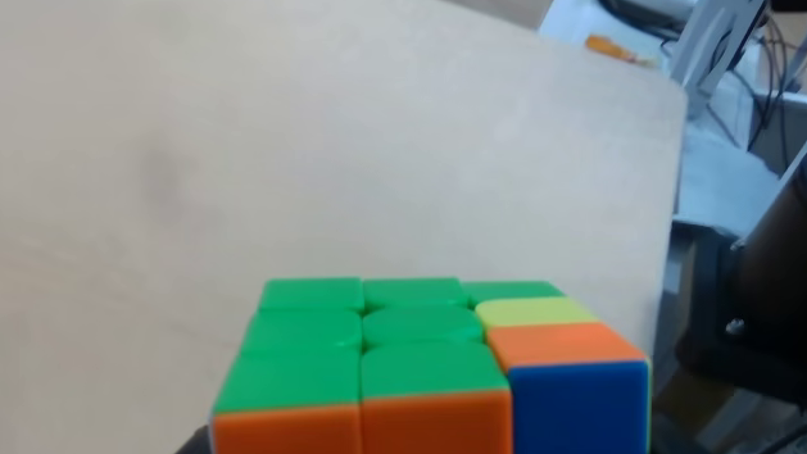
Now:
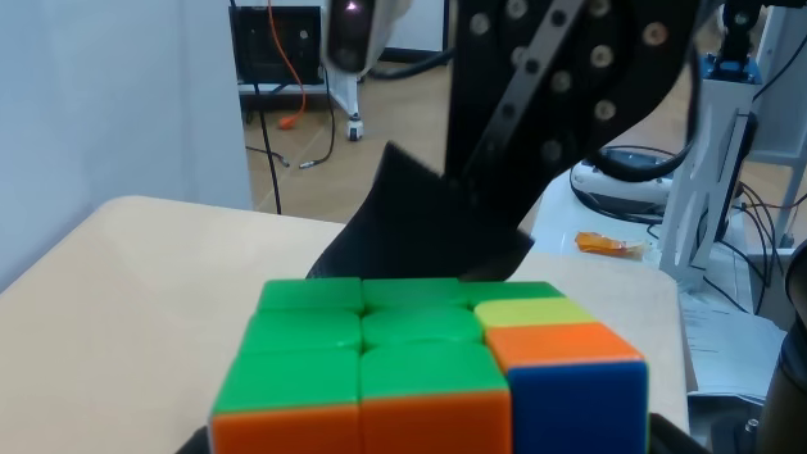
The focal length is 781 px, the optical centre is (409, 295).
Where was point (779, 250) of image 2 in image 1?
[785, 94]
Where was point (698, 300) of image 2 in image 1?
[695, 128]
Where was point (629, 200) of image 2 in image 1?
[649, 10]
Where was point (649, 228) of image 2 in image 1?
[663, 44]
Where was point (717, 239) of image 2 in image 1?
[730, 67]
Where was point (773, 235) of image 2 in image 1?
[783, 75]
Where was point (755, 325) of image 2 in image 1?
[745, 161]
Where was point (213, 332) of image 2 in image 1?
[191, 61]
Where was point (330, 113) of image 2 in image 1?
out of view
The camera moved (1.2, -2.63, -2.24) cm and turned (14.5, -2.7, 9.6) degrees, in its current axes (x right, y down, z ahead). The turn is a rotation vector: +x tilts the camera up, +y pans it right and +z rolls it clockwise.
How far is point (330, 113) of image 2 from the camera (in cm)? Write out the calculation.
In image 1: out of view, so can't triangulate
Estimated depth: about 287.9 cm
